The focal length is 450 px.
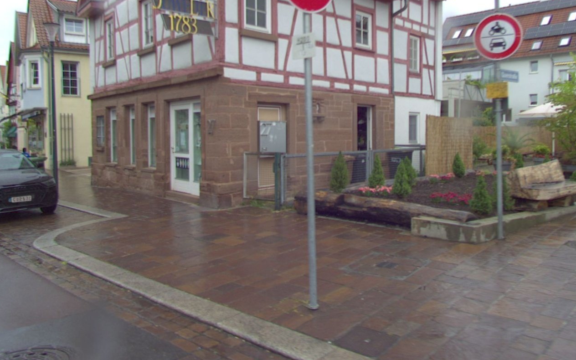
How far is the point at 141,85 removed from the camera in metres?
12.0

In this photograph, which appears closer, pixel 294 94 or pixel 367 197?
pixel 367 197

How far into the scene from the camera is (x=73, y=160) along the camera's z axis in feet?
82.2

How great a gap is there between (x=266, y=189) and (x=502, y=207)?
5.11 m

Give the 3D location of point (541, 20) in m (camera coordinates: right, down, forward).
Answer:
(3.14, -1.92, 5.46)

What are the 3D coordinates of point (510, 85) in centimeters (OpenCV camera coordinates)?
(2006, -824, 4025)

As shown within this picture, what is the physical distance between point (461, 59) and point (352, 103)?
35.4 m

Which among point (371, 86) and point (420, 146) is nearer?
point (371, 86)

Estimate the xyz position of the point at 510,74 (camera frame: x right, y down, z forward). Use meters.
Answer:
(20.05, -9.19, 40.12)

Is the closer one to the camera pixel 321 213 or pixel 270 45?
pixel 321 213

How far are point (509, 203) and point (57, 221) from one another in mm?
8319

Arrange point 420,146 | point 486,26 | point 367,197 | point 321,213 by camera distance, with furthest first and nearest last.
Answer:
1. point 420,146
2. point 321,213
3. point 367,197
4. point 486,26

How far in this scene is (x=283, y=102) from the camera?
415 inches

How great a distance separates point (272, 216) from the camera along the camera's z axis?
34.7 ft

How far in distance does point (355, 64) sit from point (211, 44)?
4569mm

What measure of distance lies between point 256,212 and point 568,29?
631 centimetres

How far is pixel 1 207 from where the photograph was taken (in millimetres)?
9234

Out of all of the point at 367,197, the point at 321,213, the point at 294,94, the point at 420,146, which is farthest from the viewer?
the point at 420,146

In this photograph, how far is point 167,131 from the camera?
1139 cm

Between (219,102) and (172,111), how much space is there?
2.41 m

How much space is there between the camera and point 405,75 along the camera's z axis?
1627cm

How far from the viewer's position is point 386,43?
13289 millimetres

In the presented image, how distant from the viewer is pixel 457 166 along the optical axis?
11.8 meters
